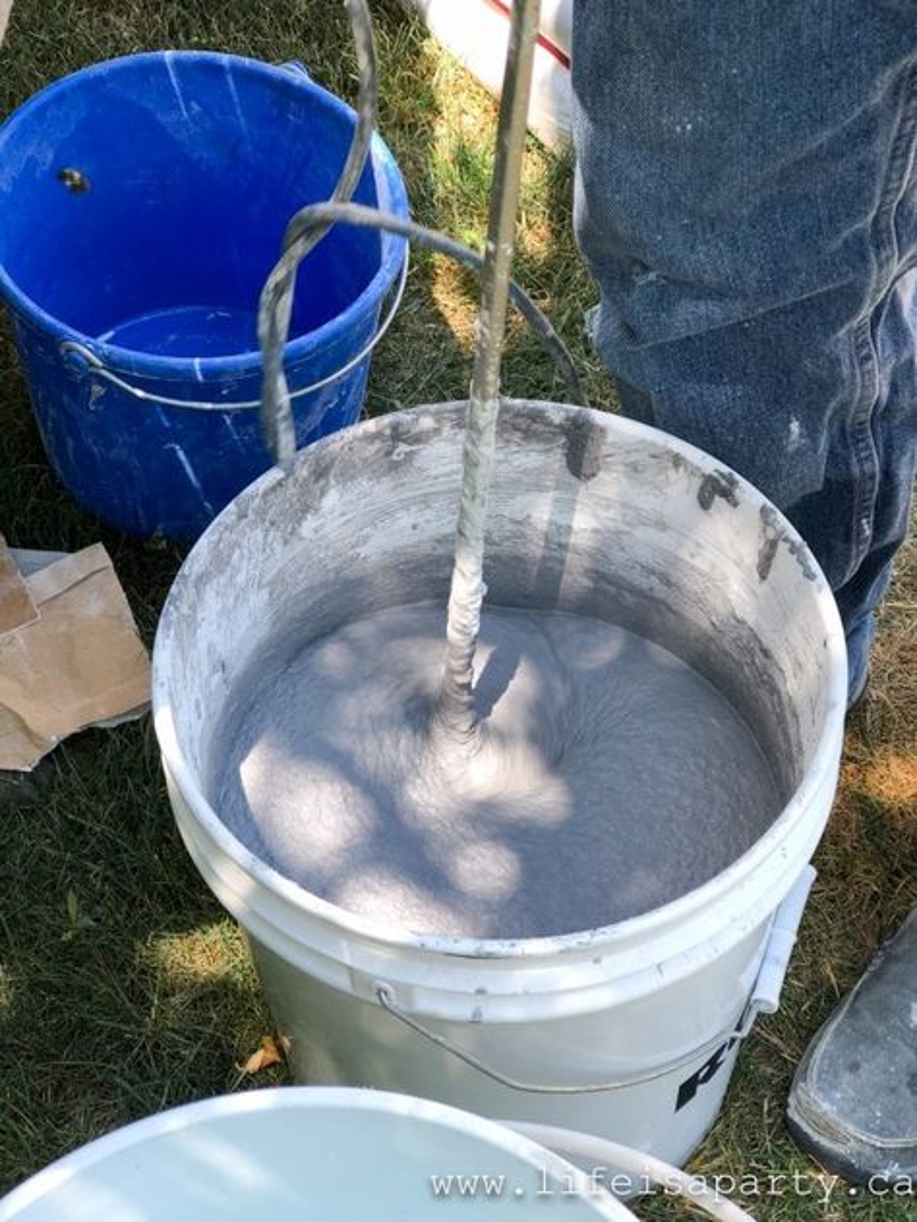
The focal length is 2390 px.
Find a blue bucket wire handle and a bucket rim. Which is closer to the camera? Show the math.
Blue bucket wire handle: pixel (101, 370), depth ≈ 130.6 cm
Bucket rim: pixel (517, 944), depth ≈ 98.5 cm
Depths: 98.5 < 130.6
Closer to the camera: bucket rim
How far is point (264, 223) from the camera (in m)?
1.52
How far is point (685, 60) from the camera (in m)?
1.08
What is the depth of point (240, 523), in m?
1.13
